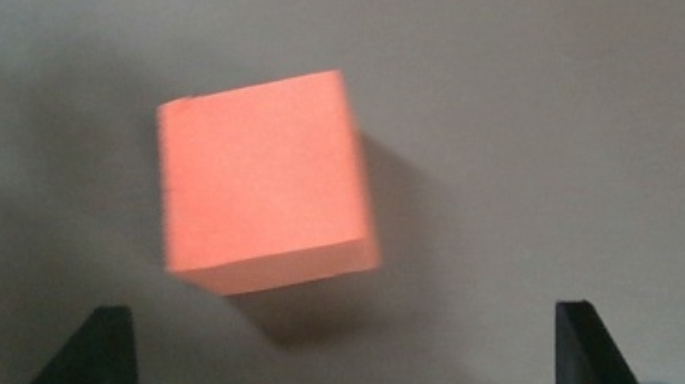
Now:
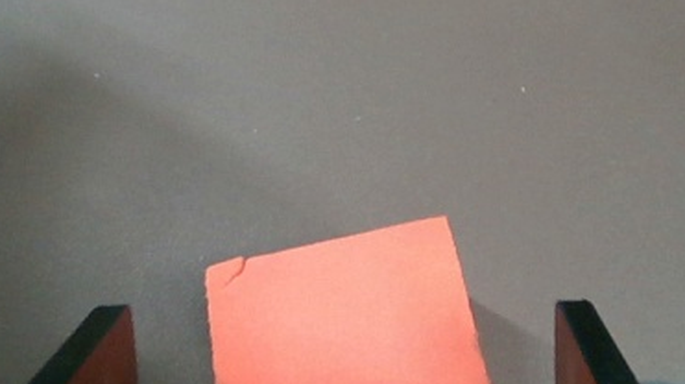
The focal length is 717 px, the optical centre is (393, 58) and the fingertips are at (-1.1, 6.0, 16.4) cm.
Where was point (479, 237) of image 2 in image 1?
[385, 99]
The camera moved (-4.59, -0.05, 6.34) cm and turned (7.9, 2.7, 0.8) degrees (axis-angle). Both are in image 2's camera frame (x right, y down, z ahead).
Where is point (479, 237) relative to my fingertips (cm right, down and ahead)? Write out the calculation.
Match in image 1: (385, 99)
Lens distortion: small
With the camera's turn undone = (385, 99) rotated by (-7.9, -2.7, -0.8) degrees = (352, 200)
Shift in x = 352 - 479 = -127 px
Pixels from centre = 352 - 393 = -41 px
Depth = (focal length * move right - pixels from centre * move ahead) / shift = (717 * (-4.59) - (-41) * 6.34) / (-127) = (-3291.03 - (-259.94)) / (-127) = -3031.09 / (-127) = 23.9 cm
Right of the camera = (x - centre x) * depth / focal length = (479 - 393) * 23.9 / 717 = 2.9 cm
Down from the camera = (y - centre y) * depth / focal length = (237 - 58) * 23.9 / 717 = 6.0 cm
Offset = (right, down, depth) - fingertips = (2.9, 6.0, 23.9) - (-1.1, 6.0, 16.4) = (4.0, 0.0, 7.5) cm
Would the fingertips close on that exact spot? no
